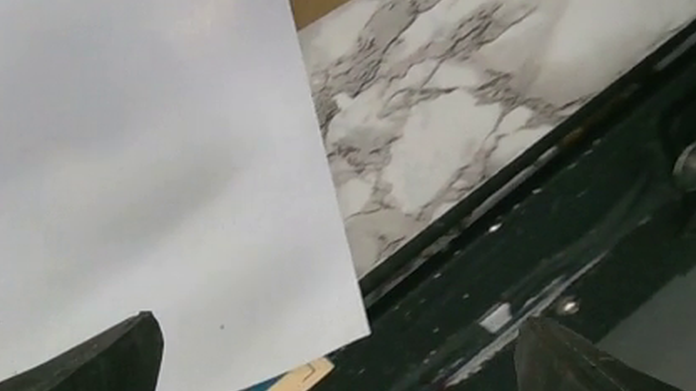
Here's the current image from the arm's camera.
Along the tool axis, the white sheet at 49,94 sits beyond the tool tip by 0.081 meters.
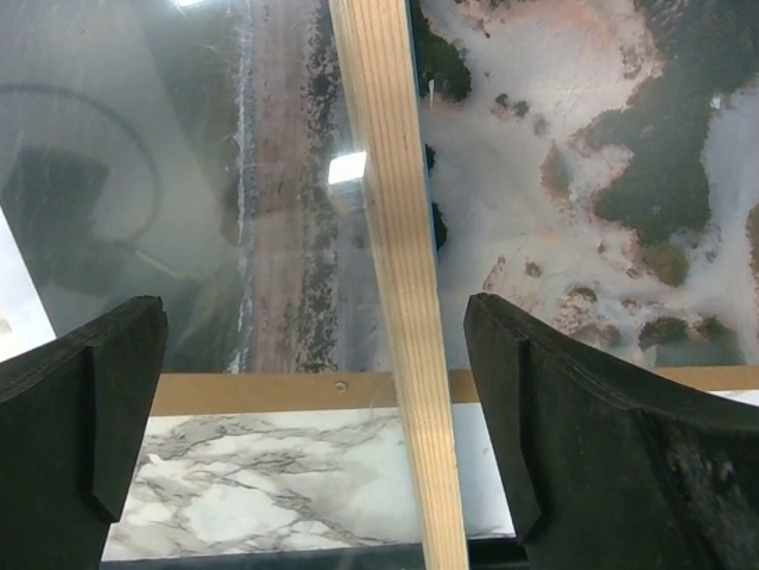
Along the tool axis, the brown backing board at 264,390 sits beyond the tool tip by 0.012 meters.
